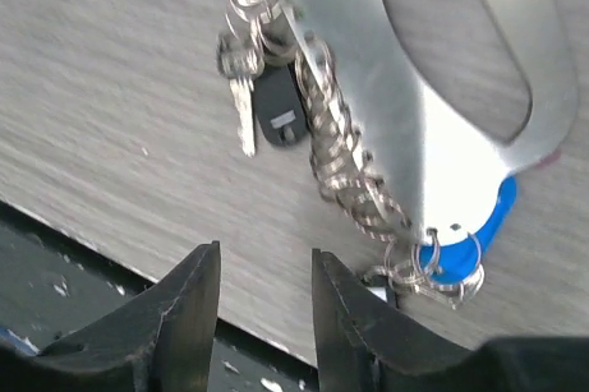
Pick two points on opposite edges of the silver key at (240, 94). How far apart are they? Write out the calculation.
True span ≈ 4.3 cm
Edge pixels: (240, 40), (240, 142)
Apparent span = 142 - 40 = 102 px
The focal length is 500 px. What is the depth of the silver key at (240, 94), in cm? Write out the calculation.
Distance from the camera = focal length * true span / apparent span = 500 * 4.3 / 102 = 21.1 cm
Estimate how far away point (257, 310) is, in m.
0.222
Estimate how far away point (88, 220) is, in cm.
25.0
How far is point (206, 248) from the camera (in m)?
0.151
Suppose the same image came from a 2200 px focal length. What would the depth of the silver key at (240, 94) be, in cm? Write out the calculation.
Distance from the camera = focal length * true span / apparent span = 2200 * 4.3 / 102 = 92.7 cm
